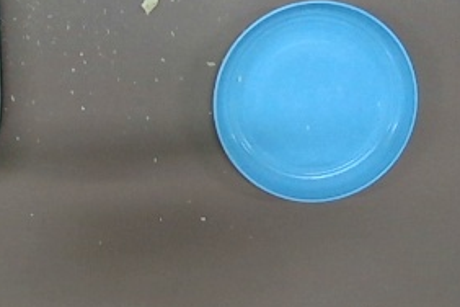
**Question:** Can you estimate how wide the blue plate seen at (314,85) actually is?
**Answer:** 19.7 cm

**Question:** what is distance of the blue plate seen at (314,85) to the camera
**Answer:** 62.7 cm

